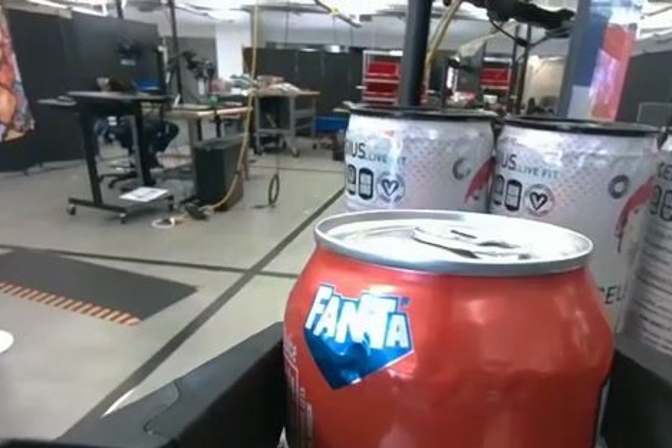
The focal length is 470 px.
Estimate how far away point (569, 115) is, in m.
0.734
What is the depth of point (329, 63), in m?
5.670
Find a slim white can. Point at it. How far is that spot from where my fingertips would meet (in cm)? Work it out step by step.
Where the fingertips would meet: pixel (439, 344), depth ≈ 11.0 cm
Slim white can: pixel (418, 150), depth ≈ 15.5 cm
Forward = object depth − fingertip depth = 15.5 − 11.0 = 4.5 cm
Right of the fingertips ≈ -0.3 cm
Down from the fingertips ≈ -5.7 cm
Straight-line distance = √(forward² + right² + down²) = √(4.5² + (-0.3)² + (-5.7)²) = 7.3 cm
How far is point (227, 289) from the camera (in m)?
2.630
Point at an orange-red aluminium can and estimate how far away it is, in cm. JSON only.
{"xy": [447, 339], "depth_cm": 6.8}
